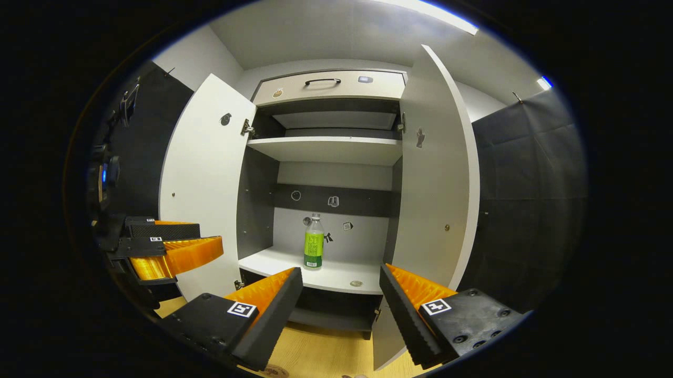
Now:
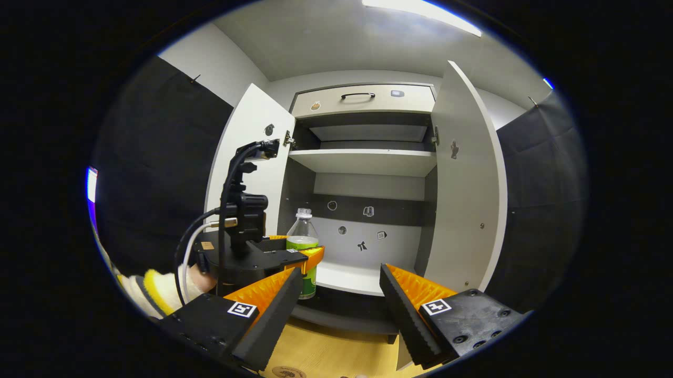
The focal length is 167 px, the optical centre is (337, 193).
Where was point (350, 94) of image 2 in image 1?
[315, 80]
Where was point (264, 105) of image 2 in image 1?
[223, 94]
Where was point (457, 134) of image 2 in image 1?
[424, 122]
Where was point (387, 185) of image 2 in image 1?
[352, 174]
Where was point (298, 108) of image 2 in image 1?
[261, 96]
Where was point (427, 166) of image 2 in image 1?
[394, 155]
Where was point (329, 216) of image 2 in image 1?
[293, 206]
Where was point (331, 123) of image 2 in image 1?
[294, 110]
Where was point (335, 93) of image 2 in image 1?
[300, 79]
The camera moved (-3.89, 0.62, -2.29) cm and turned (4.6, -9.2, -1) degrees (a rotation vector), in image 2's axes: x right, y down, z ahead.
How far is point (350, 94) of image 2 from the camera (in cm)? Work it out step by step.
In image 1: (315, 80)
Lens distortion: too large to triangulate
Estimated depth ≈ 47.3 cm
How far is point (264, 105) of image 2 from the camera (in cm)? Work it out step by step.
In image 1: (223, 94)
Lens distortion: too large to triangulate
Estimated depth ≈ 38.6 cm
